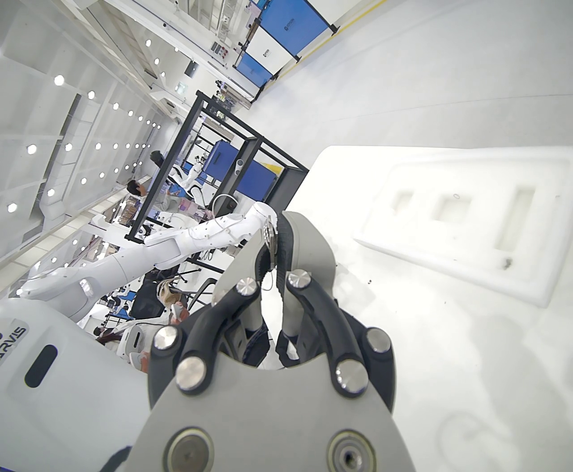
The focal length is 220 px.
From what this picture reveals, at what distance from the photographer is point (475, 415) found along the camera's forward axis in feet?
0.750

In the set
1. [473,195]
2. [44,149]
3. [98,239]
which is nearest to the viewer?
[473,195]

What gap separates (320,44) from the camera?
3.786 metres

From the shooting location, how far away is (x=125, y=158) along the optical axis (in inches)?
228.86

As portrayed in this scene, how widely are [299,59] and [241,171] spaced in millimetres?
4727

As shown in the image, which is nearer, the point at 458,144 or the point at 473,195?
the point at 473,195

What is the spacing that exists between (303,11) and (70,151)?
5.528 m

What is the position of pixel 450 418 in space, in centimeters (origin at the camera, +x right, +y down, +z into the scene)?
(23.3, 26.0, 24.7)

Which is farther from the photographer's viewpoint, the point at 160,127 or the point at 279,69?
the point at 160,127

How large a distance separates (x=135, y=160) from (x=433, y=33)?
6871 mm

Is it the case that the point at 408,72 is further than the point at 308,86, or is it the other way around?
the point at 308,86

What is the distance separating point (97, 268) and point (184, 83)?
703.6 centimetres

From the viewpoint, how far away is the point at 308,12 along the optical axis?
3.488 meters

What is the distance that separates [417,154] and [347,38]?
3.509 m

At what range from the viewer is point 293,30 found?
395.5 cm

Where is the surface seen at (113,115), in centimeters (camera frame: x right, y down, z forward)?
(-405.9, -270.5, 509.2)

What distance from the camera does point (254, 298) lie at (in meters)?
0.083

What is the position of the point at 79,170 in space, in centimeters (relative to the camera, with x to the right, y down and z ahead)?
(-482.3, -132.1, 500.8)

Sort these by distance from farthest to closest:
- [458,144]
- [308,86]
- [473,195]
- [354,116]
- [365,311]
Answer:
[308,86] > [354,116] > [458,144] > [365,311] > [473,195]

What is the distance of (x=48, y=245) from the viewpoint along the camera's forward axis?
186.53 inches

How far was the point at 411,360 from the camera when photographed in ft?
1.042

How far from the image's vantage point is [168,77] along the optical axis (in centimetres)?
573.5

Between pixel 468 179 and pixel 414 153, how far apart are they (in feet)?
0.512
